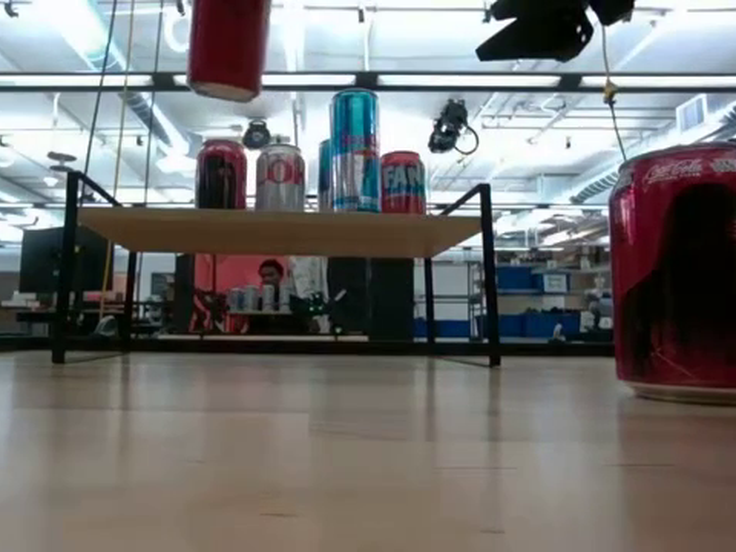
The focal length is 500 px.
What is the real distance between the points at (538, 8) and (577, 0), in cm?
2.3
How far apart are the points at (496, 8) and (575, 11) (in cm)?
11.5
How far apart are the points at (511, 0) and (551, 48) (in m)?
0.095
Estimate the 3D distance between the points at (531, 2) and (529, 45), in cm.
8.5
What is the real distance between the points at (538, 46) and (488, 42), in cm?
4.1
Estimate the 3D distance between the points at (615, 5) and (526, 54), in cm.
6.6
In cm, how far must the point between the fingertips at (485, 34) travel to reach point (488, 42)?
3.7
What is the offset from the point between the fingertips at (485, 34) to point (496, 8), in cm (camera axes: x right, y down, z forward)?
-0.6, 0.1, -3.8
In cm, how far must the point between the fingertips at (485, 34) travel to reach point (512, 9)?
4.3
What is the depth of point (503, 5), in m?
0.341
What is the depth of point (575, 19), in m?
0.409
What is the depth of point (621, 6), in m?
0.369
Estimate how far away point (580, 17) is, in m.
0.420
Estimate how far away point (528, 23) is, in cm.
41.2
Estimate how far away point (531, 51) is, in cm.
41.1
